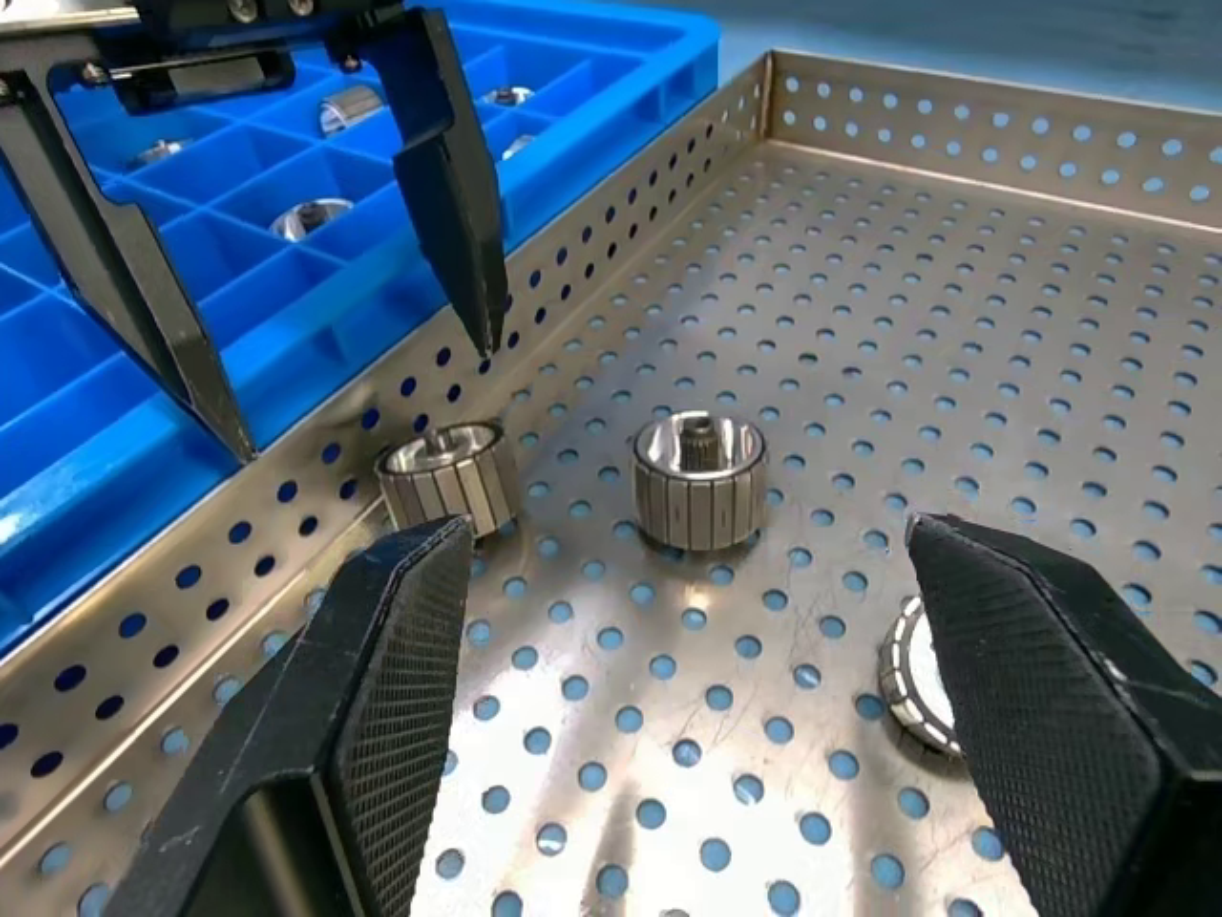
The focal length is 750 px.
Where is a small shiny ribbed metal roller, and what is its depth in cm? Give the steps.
Position in the image: (697, 459)
Edges: (698, 411), (698, 549)
Size in pixels = 549 - 411 = 138 px
True size: about 3.6 cm
Depth = focal length * true size / size in pixels = 750 * 3.6 / 138 = 19.6 cm
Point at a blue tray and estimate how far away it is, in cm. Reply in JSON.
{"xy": [104, 459], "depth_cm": 15.8}
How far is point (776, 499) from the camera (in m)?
0.214
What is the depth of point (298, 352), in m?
0.187
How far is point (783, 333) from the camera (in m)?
0.259
